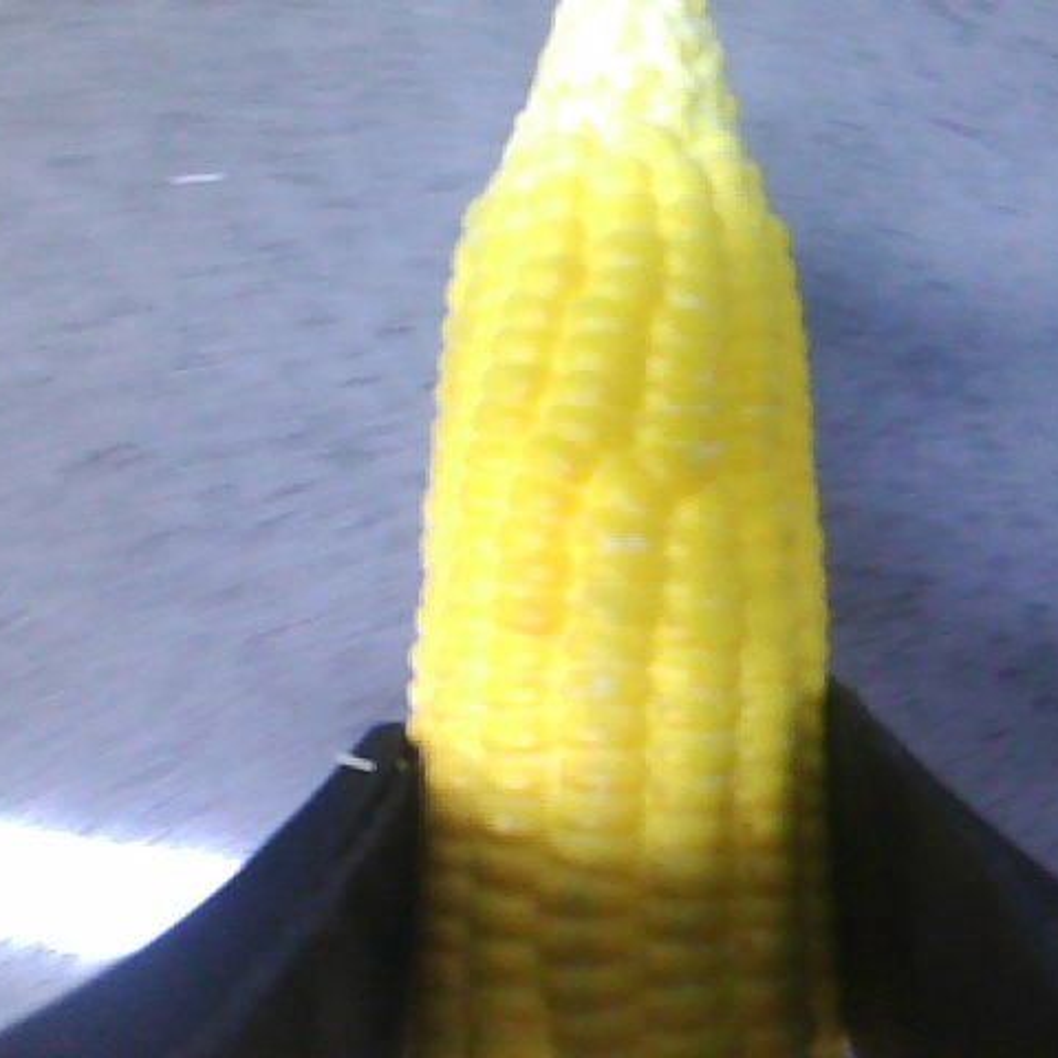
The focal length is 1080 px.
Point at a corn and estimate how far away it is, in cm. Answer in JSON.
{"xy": [618, 684], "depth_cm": 9.9}
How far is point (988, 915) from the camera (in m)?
0.076
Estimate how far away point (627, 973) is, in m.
0.095
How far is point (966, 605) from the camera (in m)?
0.220
